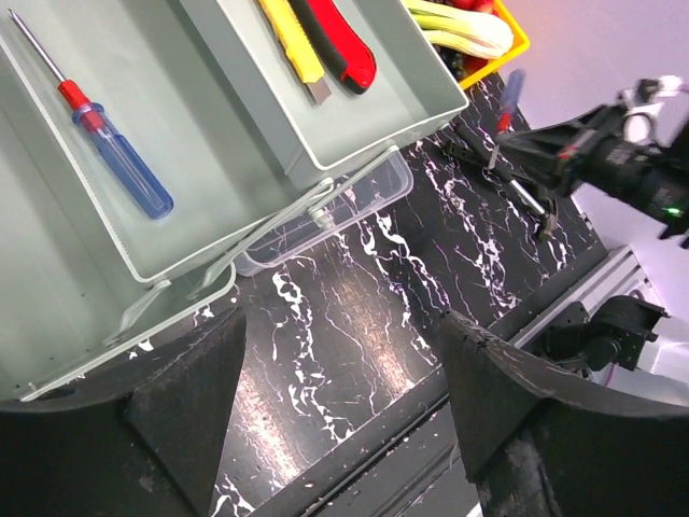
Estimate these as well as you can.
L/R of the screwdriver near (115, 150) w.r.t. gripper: Left
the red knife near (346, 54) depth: 340 millimeters
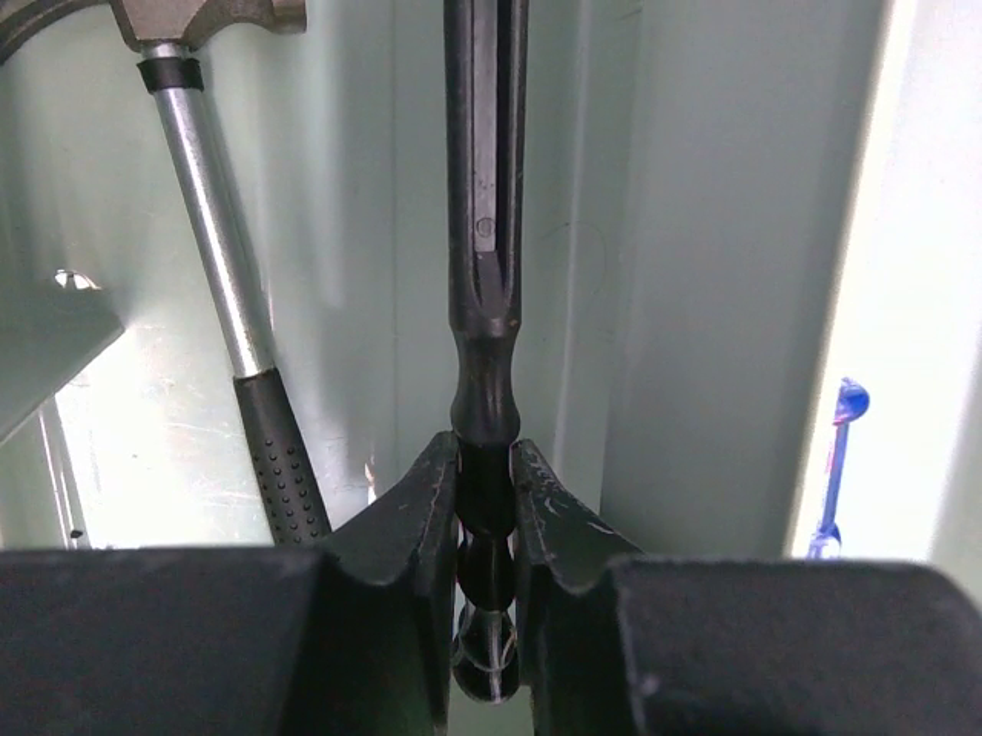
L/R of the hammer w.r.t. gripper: Left
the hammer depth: 154 millimeters
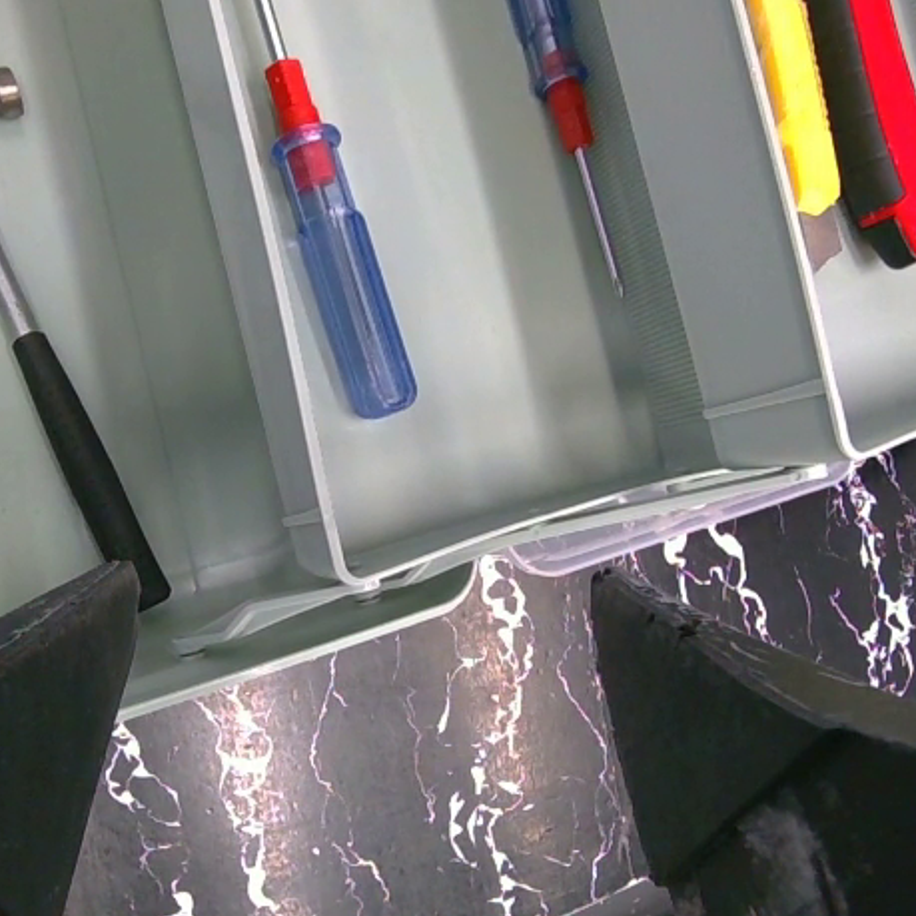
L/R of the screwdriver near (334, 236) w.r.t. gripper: Left
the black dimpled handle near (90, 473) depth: 331 millimeters
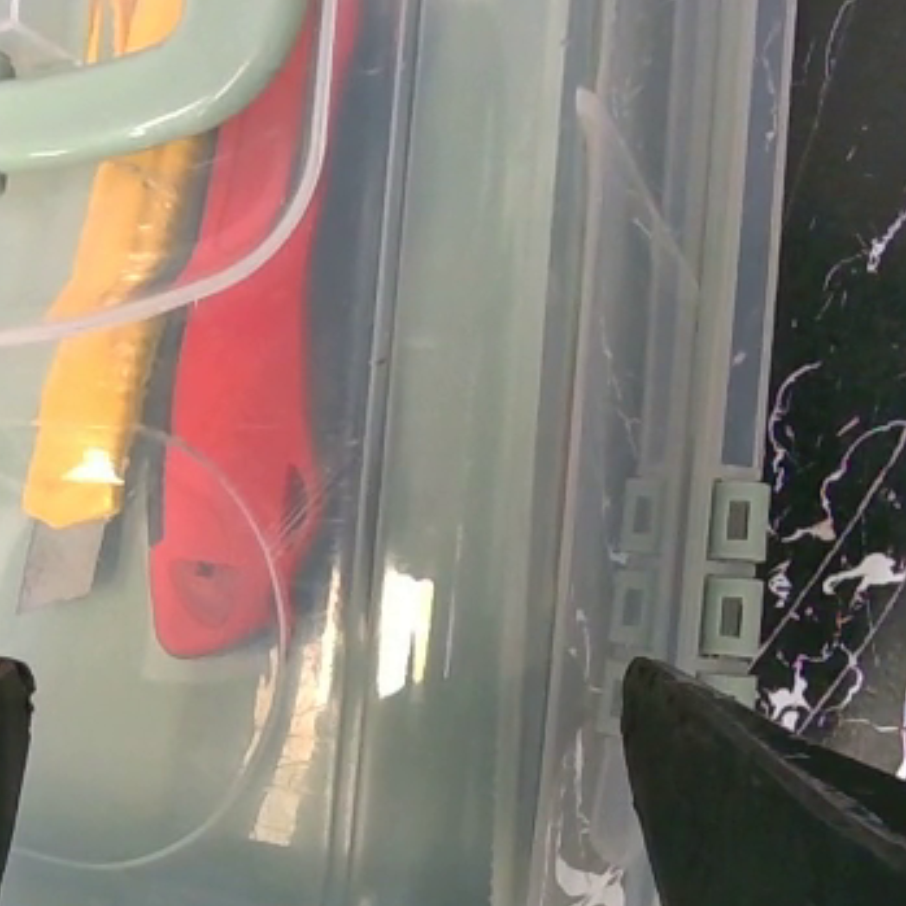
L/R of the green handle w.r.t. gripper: Left
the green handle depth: 146 millimeters
